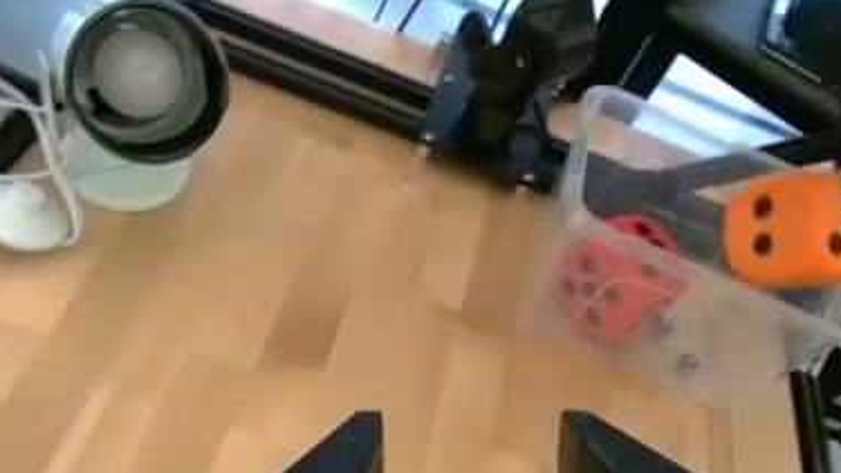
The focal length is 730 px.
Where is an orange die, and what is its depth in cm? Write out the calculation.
Location: (806, 229)
Endpoints: (805, 171), (805, 285)
Size in pixels = 285 - 171 = 114 px
Physical size: about 8.5 cm
Distance from the camera = focal length * physical size / size in pixels = 730 * 8.5 / 114 = 54.4 cm
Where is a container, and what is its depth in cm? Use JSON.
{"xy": [638, 297], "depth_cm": 57.2}
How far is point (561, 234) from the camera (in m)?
0.546
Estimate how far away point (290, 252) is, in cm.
61.1
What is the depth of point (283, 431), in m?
0.513
